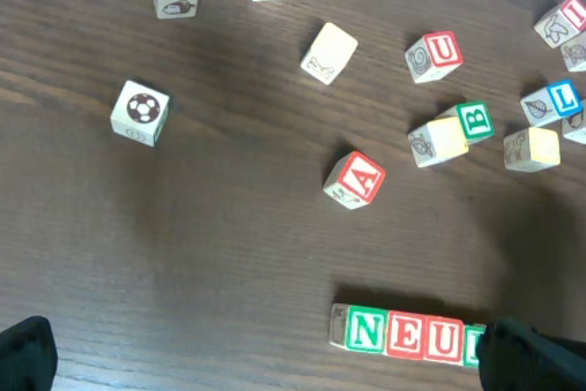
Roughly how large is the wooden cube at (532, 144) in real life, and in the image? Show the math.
Real size ≈ 3.8 cm
Edges: (532, 127), (532, 171)
Apparent size = 171 - 127 = 44 px
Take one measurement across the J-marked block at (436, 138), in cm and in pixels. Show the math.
Real size ≈ 3.2 cm
Edges: (431, 122), (444, 160)
Apparent size = √((444 - 431)² + (160 - 122)²) = 40 px
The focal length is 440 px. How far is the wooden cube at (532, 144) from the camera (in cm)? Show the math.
Distance from the camera = focal length · real size / apparent size = 440 · 3.8 / 44 = 38.0 cm
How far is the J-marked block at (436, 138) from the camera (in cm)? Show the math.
Distance from the camera = focal length · real size / apparent size = 440 · 3.2 / 40 = 35.2 cm
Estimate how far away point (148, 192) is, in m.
0.309
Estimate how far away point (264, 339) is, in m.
0.308
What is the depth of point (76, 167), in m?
0.301
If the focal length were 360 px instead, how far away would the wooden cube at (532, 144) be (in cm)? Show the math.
Distance from the camera = focal length · real size / apparent size = 360 · 3.8 / 44 = 31.1 cm
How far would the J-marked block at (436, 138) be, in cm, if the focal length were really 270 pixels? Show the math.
Distance from the camera = focal length · real size / apparent size = 270 · 3.2 / 40 = 21.6 cm
